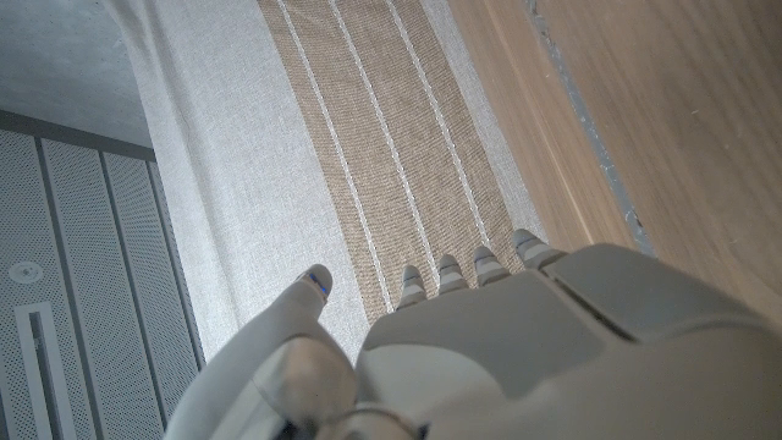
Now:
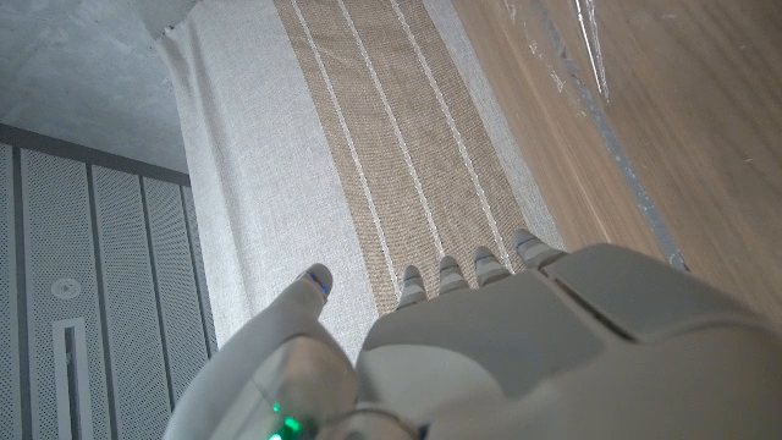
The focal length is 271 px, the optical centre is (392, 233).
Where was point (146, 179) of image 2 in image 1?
[106, 154]
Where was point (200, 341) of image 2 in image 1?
[181, 322]
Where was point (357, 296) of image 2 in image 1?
[336, 268]
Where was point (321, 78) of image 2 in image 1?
[292, 41]
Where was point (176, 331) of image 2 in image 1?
[154, 313]
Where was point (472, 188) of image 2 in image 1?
[448, 157]
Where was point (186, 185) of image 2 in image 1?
[152, 160]
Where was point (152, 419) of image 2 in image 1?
[134, 400]
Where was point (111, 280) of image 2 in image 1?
[77, 263]
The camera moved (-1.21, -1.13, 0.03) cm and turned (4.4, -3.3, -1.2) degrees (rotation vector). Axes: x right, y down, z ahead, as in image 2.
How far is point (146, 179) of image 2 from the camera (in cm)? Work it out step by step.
Same point in image 1: (106, 154)
Lens distortion: small
With the camera's turn undone = (106, 154) rotated by (-4.4, 3.3, 1.2) degrees = (143, 174)
Parallax in y = 174 - 179 = -5 px, too small to triangulate
Depth by eye ≈ 126.1 cm
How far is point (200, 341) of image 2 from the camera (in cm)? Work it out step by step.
Same point in image 1: (181, 322)
Lens distortion: small, but non-square pixels can throw off triangulation
Depth by eye ≈ 122.4 cm
